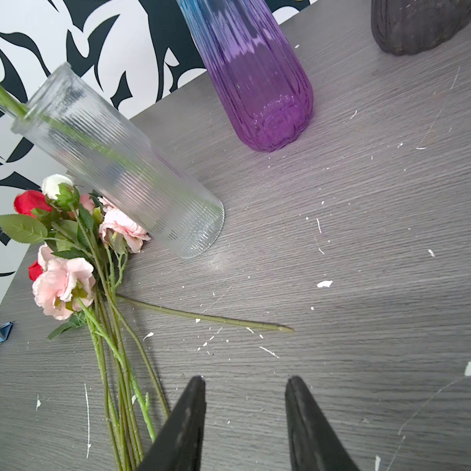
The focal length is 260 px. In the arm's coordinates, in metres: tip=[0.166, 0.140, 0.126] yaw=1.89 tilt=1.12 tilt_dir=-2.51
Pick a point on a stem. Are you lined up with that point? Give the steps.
Stem: pixel (262, 326)
Spot straight below the gripper: (340, 399)
Gap right in the picture ≈ -0.061 m
Gap up in the picture ≈ 0.056 m
Picture right, in the arm's axes = (cos(yaw), sin(yaw)) = (cos(1.89), sin(1.89)) = (-0.314, 0.949)
Picture up, in the arm's axes = (-sin(yaw), cos(yaw)) = (-0.949, -0.314)
Move = gap right × picture right + gap up × picture up = -0.061 × (-0.314, 0.949) + 0.056 × (-0.949, -0.314) = (-0.034, -0.075) m
Target = tip + move = (0.166, 0.140) + (-0.034, -0.075) = (0.132, 0.065) m
Length of the move = √((-0.034)² + (-0.075)²) = 0.082 m
Lined up (within 0.02 m)? 0.082 ≥ 0.02, so no
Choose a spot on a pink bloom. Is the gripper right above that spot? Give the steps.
Pink bloom: pixel (63, 287)
Spot straight below the gripper: (340, 399)
Gap right in the picture ≈ -0.302 m
Gap up in the picture ≈ 0.122 m
Picture right, in the arm's axes = (cos(yaw), sin(yaw)) = (cos(1.89), sin(1.89)) = (-0.314, 0.949)
Picture up, in the arm's axes = (-sin(yaw), cos(yaw)) = (-0.949, -0.314)
Move = gap right × picture right + gap up × picture up = -0.302 × (-0.314, 0.949) + 0.122 × (-0.949, -0.314) = (-0.021, -0.325) m
Target = tip + move = (0.166, 0.140) + (-0.021, -0.325) = (0.145, -0.185) m
Length of the move = √((-0.021)² + (-0.325)²) = 0.326 m
Lined up (within 0.02 m)? 0.326 ≥ 0.02, so no
